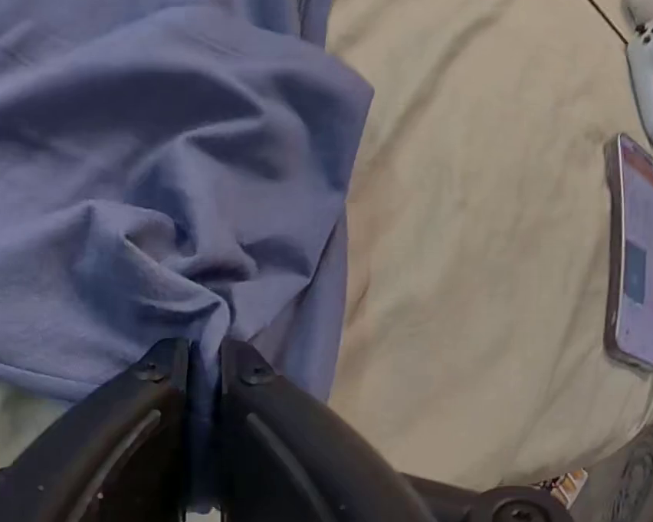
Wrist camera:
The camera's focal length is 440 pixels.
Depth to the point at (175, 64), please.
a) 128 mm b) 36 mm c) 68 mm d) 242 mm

a)

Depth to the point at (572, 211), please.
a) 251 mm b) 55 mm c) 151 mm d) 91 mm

a)

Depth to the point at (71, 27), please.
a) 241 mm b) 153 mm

b)

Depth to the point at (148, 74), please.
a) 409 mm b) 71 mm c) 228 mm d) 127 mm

d)

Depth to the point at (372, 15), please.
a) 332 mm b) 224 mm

b)

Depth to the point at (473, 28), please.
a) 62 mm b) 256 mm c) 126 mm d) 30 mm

b)

